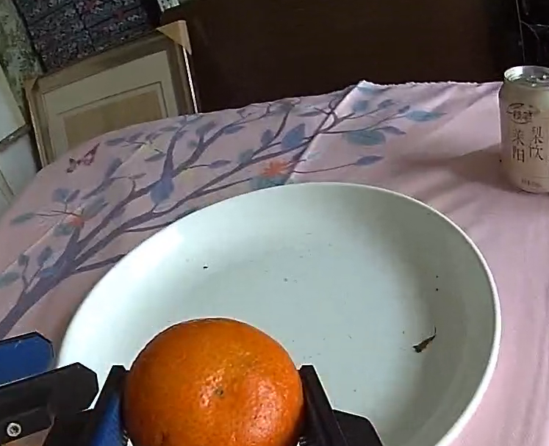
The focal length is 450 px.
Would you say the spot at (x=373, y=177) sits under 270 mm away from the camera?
no
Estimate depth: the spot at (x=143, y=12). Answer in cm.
approximately 125.5 cm
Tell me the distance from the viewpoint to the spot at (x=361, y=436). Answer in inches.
approximately 3.4 in
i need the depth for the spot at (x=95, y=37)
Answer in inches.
approximately 52.8 in
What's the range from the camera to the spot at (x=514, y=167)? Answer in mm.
approximately 327 mm
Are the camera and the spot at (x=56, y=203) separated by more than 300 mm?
yes
